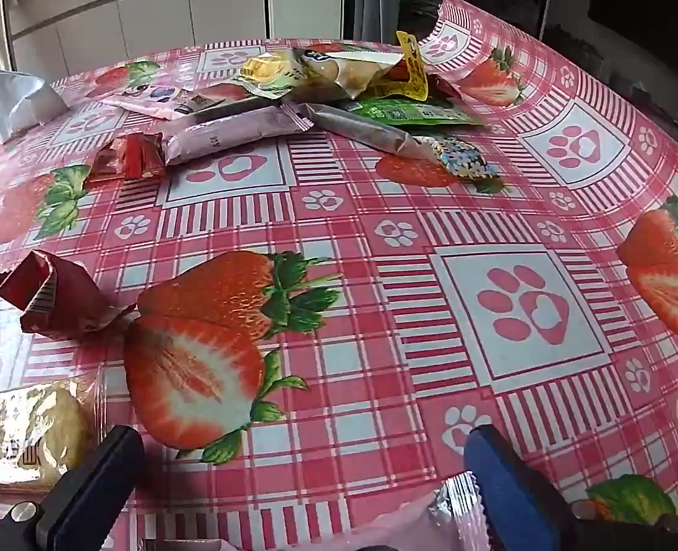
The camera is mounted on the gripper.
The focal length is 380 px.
In this photo, of pixel 529,185 and pixel 487,479, the one closer to the camera is pixel 487,479.
From the viewpoint of this photo, pixel 99,271 is 14.7 cm away.
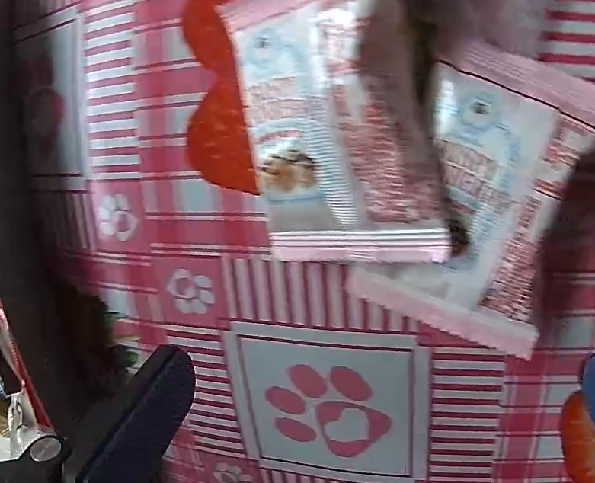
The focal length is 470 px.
In this photo, of pixel 323,428 and pixel 230,147, the one closer to the camera is pixel 230,147.
From the viewpoint of this photo, pixel 239,463 is 19.4 cm away.
